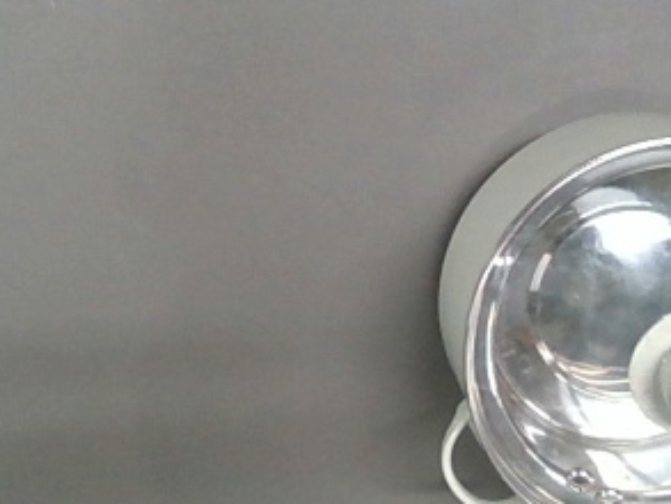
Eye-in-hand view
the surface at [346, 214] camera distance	24.3 inches
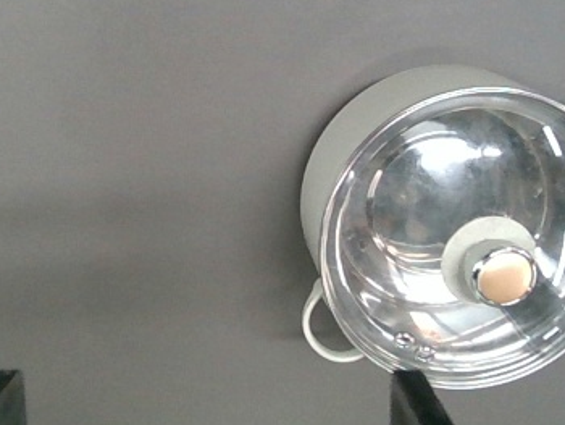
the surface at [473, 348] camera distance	21.9 inches
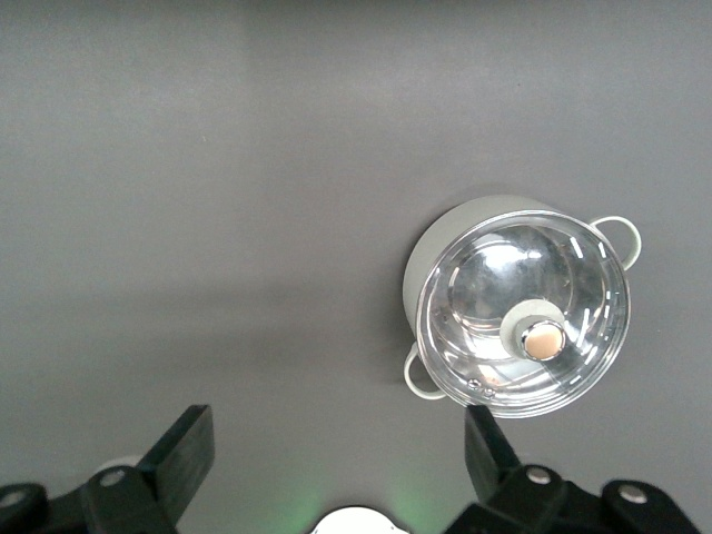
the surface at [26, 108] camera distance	21.1 inches
